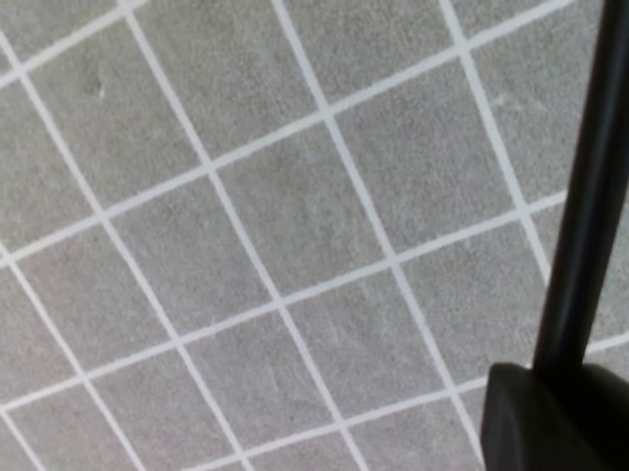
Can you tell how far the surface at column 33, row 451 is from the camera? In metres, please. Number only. 0.221
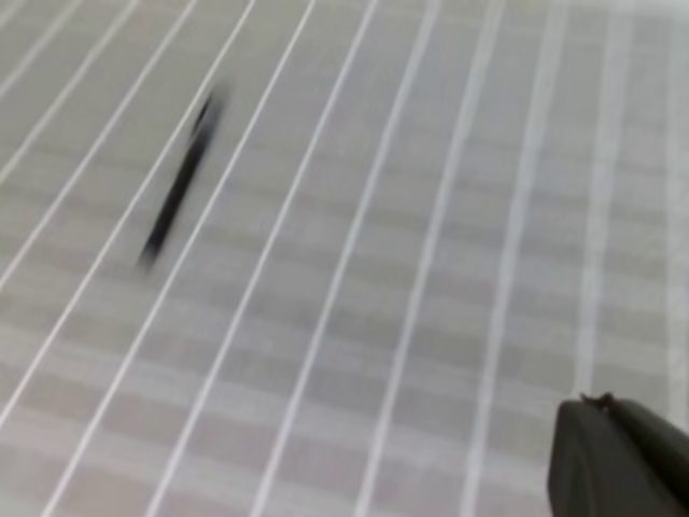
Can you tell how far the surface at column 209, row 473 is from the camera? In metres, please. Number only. 0.324
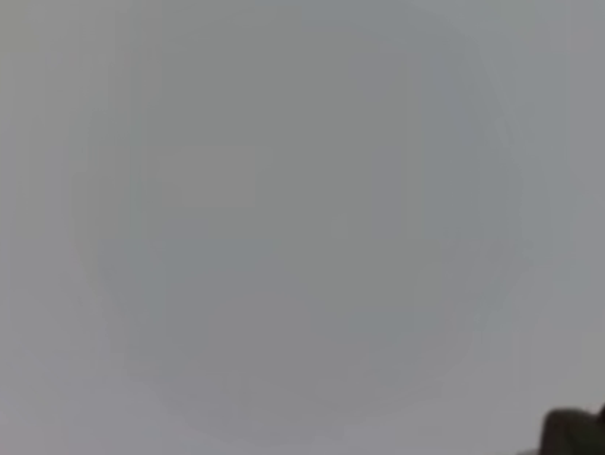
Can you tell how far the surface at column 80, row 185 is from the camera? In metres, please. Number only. 0.550
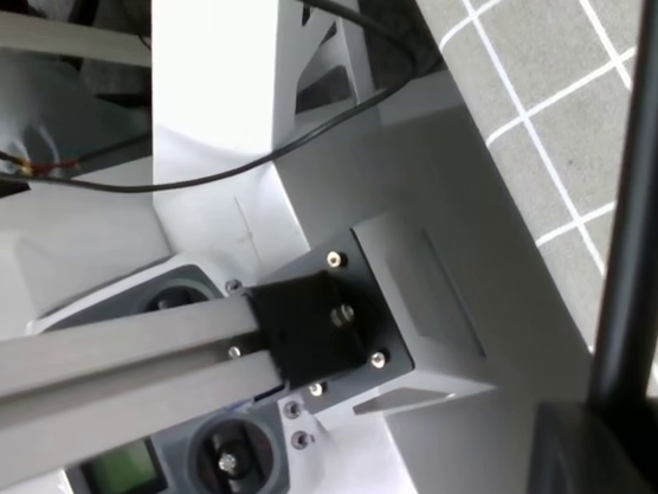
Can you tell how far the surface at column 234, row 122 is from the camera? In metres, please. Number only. 0.467
